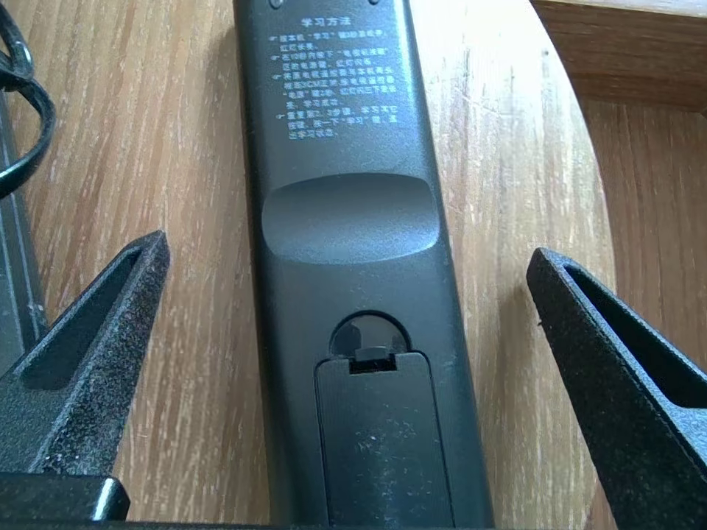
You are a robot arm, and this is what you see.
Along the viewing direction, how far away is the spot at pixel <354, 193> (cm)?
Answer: approx. 10.5 centimetres
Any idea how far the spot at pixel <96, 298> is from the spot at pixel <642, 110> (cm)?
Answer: approx. 27.6 centimetres
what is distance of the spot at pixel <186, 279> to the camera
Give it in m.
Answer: approx. 0.123 metres
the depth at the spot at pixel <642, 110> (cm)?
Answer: approx. 26.1 centimetres
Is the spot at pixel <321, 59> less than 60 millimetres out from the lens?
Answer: no
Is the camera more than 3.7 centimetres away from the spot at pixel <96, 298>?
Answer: yes
